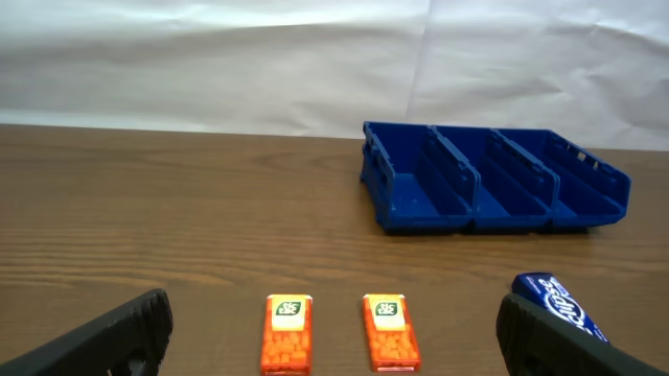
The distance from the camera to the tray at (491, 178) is 19 in.
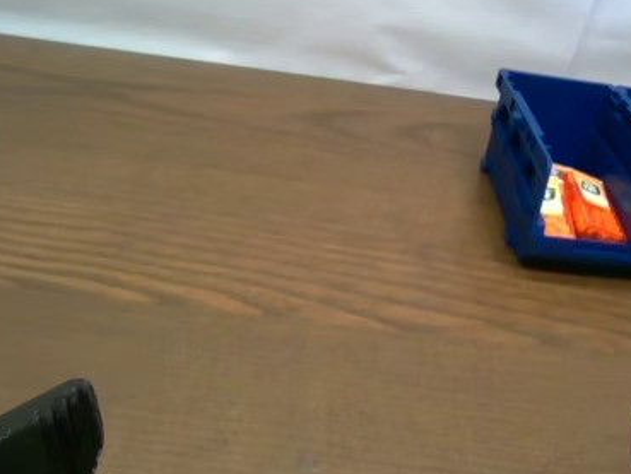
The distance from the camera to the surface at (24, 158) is 17 in.
